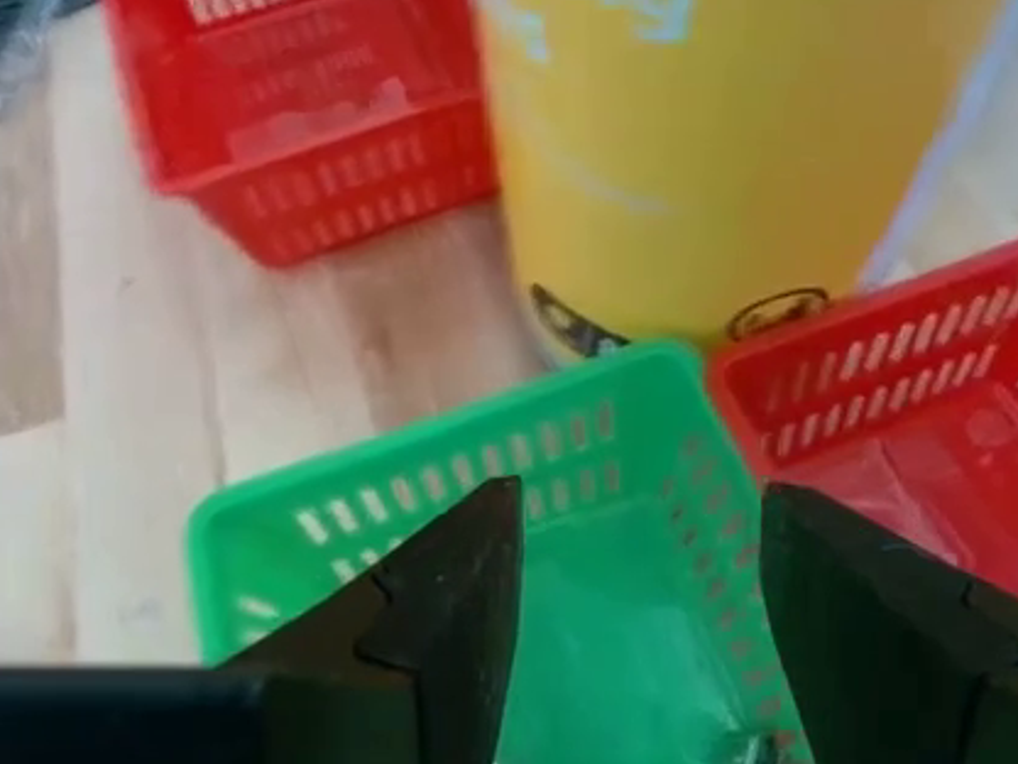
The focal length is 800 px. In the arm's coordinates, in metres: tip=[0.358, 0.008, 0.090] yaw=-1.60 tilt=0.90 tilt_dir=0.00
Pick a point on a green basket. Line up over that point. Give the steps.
Green basket: pixel (644, 672)
Going straight down, the gripper lands at: (624, 655)
Gap right in the image ≈ 0.005 m
Gap up in the image ≈ -0.004 m
Image right, in the arm's axes = (cos(yaw), sin(yaw)) = (cos(-1.60), sin(-1.60)) = (-0.029, -1.000)
Image up, in the arm's axes = (-sin(yaw), cos(yaw)) = (1.000, -0.029)
Move = gap right × image right + gap up × image up = 0.005 × (-0.029, -1.000) + (-0.004) × (1.000, -0.029) = (-0.004, -0.005) m
Target = tip + move = (0.358, 0.008) + (-0.004, -0.005) = (0.354, 0.003) m
Length of the move = √((-0.004)² + (-0.005)²) = 0.006 m
Lined up already (within 0.02 m)? 0.006 < 0.02, so yes
